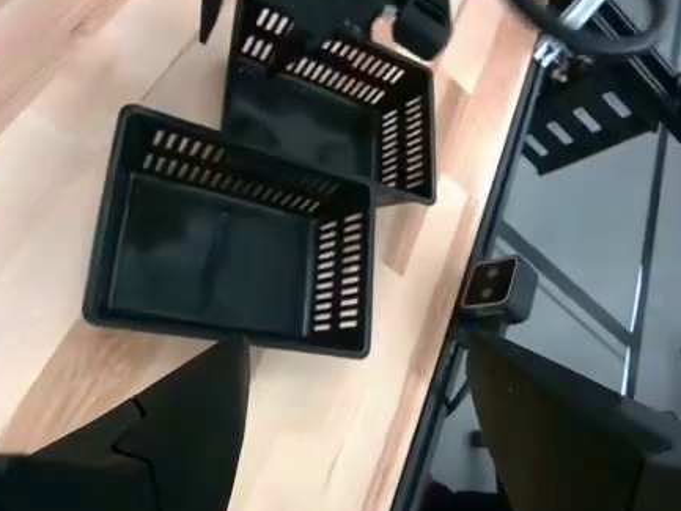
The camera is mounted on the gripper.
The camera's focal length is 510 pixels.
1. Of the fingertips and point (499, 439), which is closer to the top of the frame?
The fingertips are closer to the top edge than point (499, 439).
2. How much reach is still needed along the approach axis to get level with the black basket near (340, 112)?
32.6 centimetres or so.
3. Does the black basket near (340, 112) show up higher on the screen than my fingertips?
Yes.
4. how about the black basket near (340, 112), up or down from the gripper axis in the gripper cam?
That's a move up.
